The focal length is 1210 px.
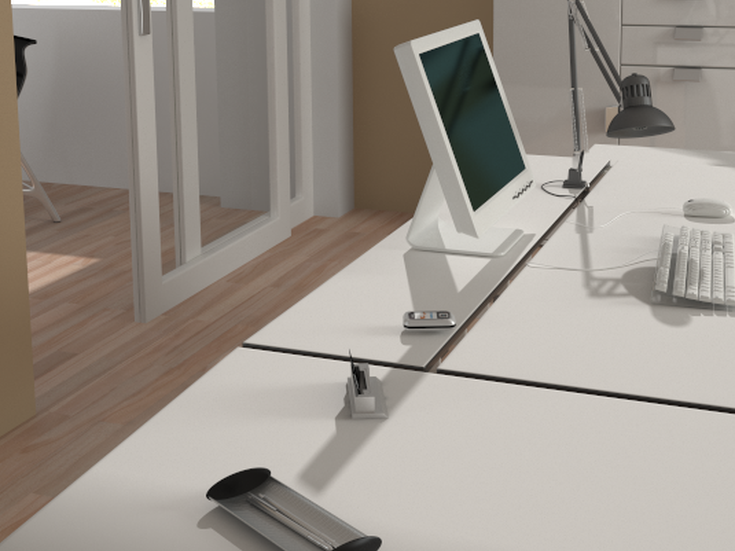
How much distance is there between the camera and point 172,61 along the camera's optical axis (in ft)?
13.5

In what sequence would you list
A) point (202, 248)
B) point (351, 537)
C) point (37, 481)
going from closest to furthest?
1. point (351, 537)
2. point (37, 481)
3. point (202, 248)

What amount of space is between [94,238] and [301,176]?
0.94 metres

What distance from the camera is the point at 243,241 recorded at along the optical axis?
187 inches

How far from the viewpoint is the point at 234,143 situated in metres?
4.63

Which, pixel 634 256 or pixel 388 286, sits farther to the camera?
pixel 634 256

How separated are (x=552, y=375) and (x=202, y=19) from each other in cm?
285

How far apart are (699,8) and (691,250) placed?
8.05ft

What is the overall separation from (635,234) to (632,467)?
3.58 feet

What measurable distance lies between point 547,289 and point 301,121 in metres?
3.25

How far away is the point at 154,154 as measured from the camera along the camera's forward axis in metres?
4.05

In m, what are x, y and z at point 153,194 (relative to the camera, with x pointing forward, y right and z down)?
(4.07, -0.72, -0.27)

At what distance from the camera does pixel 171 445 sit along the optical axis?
61.8 inches

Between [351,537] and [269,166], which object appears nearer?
[351,537]

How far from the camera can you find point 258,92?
4.79 m

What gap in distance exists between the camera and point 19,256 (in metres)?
3.25

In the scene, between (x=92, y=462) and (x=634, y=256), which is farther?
(x=92, y=462)

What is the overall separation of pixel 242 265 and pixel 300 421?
10.4ft

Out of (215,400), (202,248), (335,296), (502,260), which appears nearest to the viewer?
(215,400)

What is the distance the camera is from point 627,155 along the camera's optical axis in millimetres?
3389

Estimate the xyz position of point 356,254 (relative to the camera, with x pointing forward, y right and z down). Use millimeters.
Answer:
(4897, -45, -85)

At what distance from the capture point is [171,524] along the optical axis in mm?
1381

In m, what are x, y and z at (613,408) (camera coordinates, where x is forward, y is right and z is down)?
(1.68, 0.33, 0.18)
